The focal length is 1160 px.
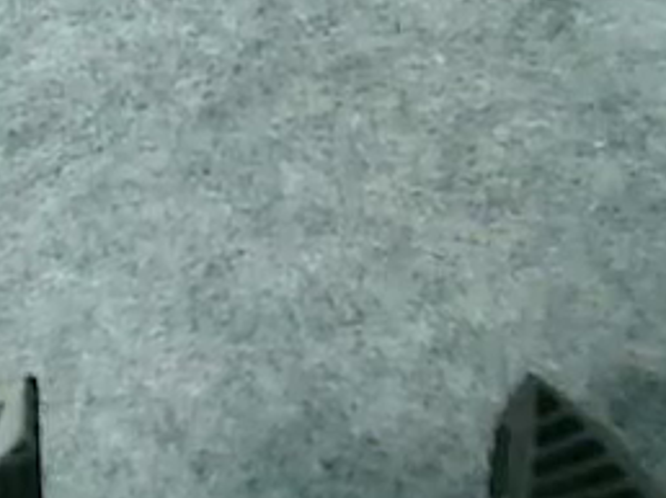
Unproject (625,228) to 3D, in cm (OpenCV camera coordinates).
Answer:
(4.8, -0.4, 20.2)

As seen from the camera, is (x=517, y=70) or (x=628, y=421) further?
(x=517, y=70)

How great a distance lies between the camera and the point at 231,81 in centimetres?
22.4

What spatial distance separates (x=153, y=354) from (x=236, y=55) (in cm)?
6.5

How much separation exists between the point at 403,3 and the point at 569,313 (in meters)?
0.07

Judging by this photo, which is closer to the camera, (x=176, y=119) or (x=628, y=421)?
(x=628, y=421)

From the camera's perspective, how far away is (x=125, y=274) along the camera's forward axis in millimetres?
205

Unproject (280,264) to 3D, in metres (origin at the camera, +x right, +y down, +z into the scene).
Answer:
(-0.009, 0.003, 0.204)

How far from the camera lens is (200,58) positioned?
0.23 metres

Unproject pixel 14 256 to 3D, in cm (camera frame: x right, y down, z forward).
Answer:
(-5.8, 0.2, 20.9)

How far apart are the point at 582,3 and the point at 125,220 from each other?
9.4 cm

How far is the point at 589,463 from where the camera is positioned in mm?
111

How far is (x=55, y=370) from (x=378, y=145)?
0.232 feet

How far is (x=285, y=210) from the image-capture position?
209 mm

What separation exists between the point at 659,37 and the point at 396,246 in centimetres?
6.3

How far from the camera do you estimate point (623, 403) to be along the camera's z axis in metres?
0.19

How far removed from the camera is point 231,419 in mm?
191

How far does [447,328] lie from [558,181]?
0.111 feet

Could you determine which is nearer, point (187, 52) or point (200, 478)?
point (200, 478)

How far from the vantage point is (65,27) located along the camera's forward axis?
0.770ft

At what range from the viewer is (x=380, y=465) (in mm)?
185
